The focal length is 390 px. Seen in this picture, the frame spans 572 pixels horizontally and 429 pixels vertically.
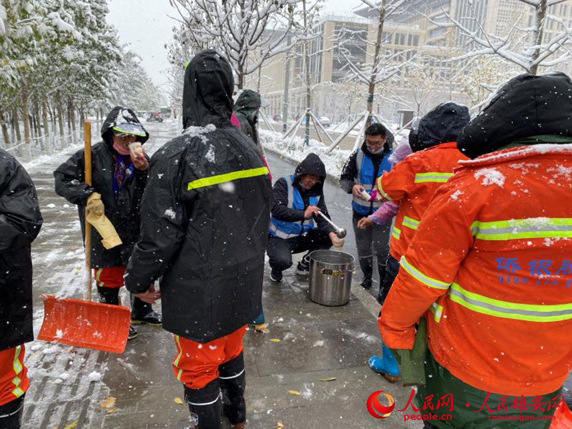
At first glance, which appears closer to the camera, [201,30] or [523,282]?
[523,282]

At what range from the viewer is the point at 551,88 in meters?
1.29

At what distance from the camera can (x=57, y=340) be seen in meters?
2.77

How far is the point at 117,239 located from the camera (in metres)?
2.90

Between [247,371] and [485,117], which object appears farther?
[247,371]

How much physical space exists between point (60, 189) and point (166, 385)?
5.32 feet

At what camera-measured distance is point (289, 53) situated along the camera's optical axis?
61.9 feet

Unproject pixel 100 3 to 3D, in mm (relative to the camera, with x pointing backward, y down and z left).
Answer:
(-17672, -9466, 8346)

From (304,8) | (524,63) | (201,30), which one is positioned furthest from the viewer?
(304,8)

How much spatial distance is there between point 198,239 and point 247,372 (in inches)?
59.6

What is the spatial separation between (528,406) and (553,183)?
2.73ft

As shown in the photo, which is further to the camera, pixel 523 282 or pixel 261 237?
pixel 261 237

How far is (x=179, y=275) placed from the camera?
6.30 ft

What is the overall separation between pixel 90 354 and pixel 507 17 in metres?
19.7

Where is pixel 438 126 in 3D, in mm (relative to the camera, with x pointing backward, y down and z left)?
(-2598, -584, -1007)

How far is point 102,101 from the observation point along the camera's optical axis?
930 inches

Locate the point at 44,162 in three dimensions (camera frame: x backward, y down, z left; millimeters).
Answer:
(-14633, -1929, 8988)

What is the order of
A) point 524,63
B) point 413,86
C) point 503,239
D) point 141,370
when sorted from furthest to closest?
point 413,86
point 524,63
point 141,370
point 503,239

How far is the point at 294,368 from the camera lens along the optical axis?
3.03 m

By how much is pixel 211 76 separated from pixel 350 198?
8.89 m

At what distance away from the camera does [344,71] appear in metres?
47.2

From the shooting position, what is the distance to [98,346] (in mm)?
2766

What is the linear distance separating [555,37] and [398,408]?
5915 millimetres
